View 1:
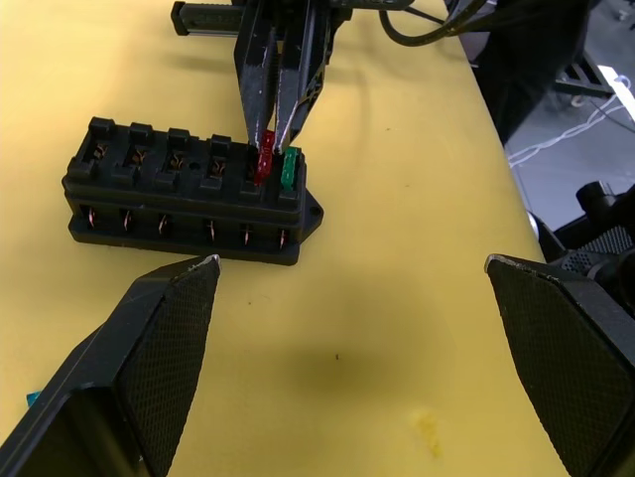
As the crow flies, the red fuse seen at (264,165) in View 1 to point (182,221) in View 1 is four centimetres.
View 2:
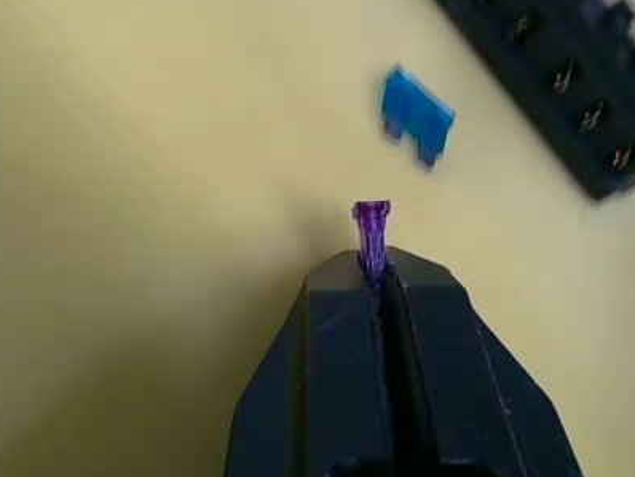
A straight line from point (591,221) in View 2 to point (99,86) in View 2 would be sixteen centimetres long.
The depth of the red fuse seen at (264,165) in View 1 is fifteen centimetres.
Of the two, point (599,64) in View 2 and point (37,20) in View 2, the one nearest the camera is point (37,20) in View 2.
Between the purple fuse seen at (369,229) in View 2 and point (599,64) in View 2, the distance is thirteen centimetres.
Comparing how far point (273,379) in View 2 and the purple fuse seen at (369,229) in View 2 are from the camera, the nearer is point (273,379) in View 2.
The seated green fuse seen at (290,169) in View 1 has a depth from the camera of sixteen centimetres.
